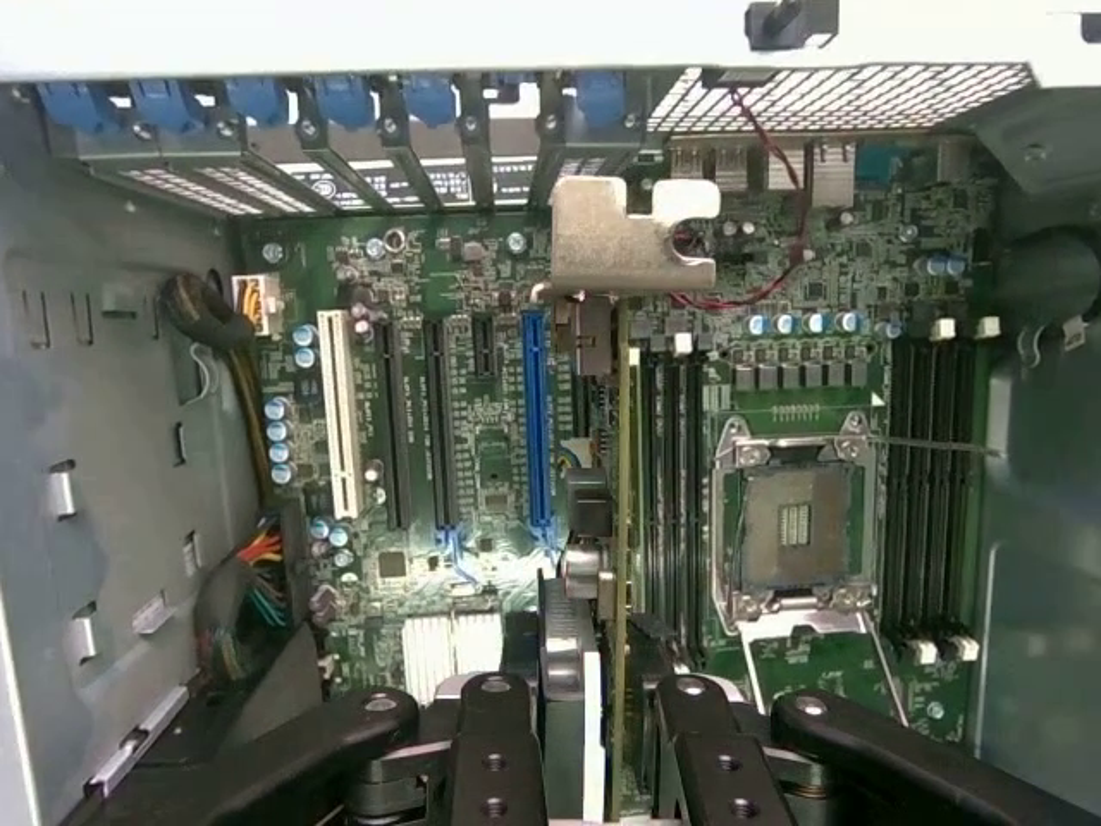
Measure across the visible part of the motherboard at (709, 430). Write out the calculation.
Physical size ~ 28.3 cm
Opposite edges: (266, 403), (969, 446)
Apparent size = sqrt((969 - 266)**2 + (446 - 403)**2) = 704 px
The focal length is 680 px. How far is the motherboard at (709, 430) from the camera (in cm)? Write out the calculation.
Distance = focal length * physical size / apparent size = 680 * 28.3 / 704 = 27.3 cm
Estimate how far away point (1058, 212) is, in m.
0.255
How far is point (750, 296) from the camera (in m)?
0.293
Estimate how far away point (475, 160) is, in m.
0.195
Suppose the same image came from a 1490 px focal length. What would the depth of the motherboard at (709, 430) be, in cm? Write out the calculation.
Distance = focal length * physical size / apparent size = 1490 * 28.3 / 704 = 59.9 cm
